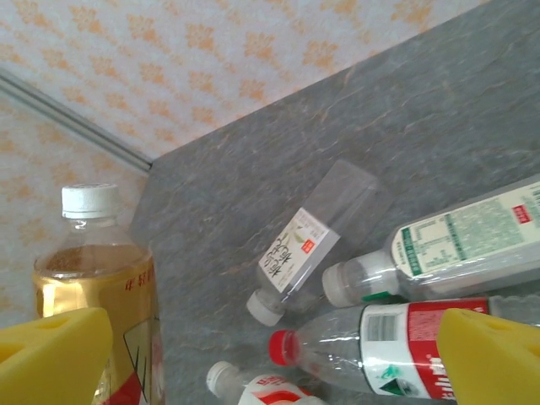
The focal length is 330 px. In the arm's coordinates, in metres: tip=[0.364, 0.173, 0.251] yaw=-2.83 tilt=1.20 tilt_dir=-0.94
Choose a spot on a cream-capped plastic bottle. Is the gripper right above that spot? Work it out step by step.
Cream-capped plastic bottle: pixel (477, 246)
Spot straight below the gripper: (479, 394)
Gap right in the image ≈ 0.041 m
Gap up in the image ≈ 0.079 m
Image right, in the arm's axes = (cos(yaw), sin(yaw)) = (cos(-2.83), sin(-2.83)) = (-0.952, -0.307)
Image up, in the arm's axes = (-sin(yaw), cos(yaw)) = (0.307, -0.952)
Move = gap right · image right + gap up · image up = 0.041 · (-0.952, -0.307) + 0.079 · (0.307, -0.952) = (-0.015, -0.088) m
Goal = tip + move = (0.364, 0.173) + (-0.015, -0.088) = (0.349, 0.085) m
Length of the move = √((-0.015)² + (-0.088)²) = 0.089 m
Lined up (within 0.02 m)? 0.089 ≥ 0.02, so no
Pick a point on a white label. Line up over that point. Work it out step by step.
White label: pixel (299, 240)
Spot straight below the gripper: (479, 394)
Gap right in the image ≈ -0.112 m
Gap up in the image ≈ 0.143 m
Image right, in the arm's axes = (cos(yaw), sin(yaw)) = (cos(-2.83), sin(-2.83)) = (-0.952, -0.307)
Image up, in the arm's axes = (-sin(yaw), cos(yaw)) = (0.307, -0.952)
Move = gap right · image right + gap up · image up = -0.112 · (-0.952, -0.307) + 0.143 · (0.307, -0.952) = (0.151, -0.102) m
Goal = tip + move = (0.364, 0.173) + (0.151, -0.102) = (0.515, 0.071) m
Length of the move = √(0.151² + (-0.102)²) = 0.182 m
Already lined up (within 0.02 m)? 0.182 ≥ 0.02, so no
